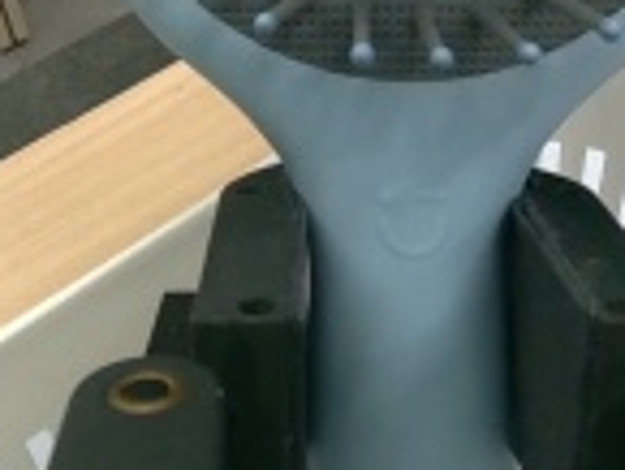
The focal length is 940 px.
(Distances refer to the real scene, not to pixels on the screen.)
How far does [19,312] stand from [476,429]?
23.1 centimetres

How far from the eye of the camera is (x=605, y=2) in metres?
0.084

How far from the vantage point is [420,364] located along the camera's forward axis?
93mm

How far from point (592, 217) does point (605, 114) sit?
72mm

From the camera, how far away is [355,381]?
3.69 inches

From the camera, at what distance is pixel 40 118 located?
1.542 metres

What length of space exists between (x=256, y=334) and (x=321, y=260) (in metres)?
0.019

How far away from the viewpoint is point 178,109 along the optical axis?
14.65 inches

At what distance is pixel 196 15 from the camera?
3.34 inches

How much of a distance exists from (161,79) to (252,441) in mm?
327

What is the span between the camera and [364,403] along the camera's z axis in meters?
0.094

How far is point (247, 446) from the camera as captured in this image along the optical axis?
0.079 metres

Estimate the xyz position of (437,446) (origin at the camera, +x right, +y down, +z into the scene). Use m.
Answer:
(0.012, 0.021, 0.094)

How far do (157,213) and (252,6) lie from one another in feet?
0.812

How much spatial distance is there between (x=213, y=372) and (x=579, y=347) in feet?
0.098

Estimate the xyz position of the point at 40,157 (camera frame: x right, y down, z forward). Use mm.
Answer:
(-105, -30, 360)

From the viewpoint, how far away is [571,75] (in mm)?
86

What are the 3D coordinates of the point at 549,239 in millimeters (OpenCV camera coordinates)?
(22, 0, 88)
